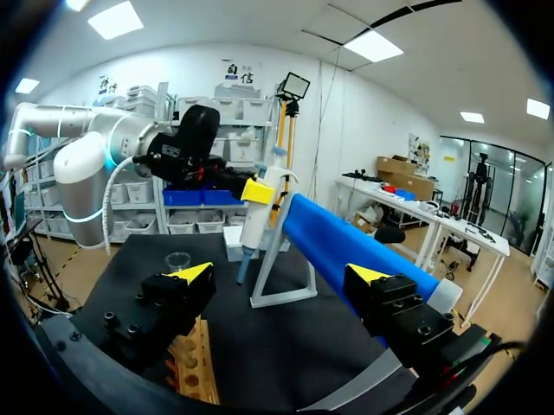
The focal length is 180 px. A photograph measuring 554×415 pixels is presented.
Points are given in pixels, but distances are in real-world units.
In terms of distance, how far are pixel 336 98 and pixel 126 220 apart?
10.854 feet

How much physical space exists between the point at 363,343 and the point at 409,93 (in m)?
4.108

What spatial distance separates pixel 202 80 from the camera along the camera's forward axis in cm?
177.4

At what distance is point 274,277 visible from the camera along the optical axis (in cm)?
48.3

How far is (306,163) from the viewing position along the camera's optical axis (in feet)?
8.342

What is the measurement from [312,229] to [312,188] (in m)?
2.482

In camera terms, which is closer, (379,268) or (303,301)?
(379,268)

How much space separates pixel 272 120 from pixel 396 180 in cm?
232.6

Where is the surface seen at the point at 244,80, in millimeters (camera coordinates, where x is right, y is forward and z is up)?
(-467, 1946, 1563)

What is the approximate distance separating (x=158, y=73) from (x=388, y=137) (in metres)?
3.968

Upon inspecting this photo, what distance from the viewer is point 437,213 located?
1.197 metres

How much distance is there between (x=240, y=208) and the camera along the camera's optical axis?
2309mm

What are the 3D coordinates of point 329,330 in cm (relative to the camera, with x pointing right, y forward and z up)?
(10.2, 30.6, -27.2)

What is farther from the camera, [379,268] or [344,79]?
[344,79]

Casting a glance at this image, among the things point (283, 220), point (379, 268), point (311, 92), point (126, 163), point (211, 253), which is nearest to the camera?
point (379, 268)

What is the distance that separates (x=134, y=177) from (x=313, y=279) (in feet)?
7.780

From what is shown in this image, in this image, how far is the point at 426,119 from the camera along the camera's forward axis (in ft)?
10.776

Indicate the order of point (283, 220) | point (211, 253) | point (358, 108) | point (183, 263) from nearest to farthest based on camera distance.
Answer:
point (283, 220) < point (183, 263) < point (211, 253) < point (358, 108)

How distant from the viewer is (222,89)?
189.4 cm

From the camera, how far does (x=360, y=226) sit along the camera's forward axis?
6.967 feet

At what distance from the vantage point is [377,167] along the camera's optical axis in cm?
290.1

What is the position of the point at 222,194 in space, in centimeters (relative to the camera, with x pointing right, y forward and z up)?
(-55.7, 169.9, 7.7)
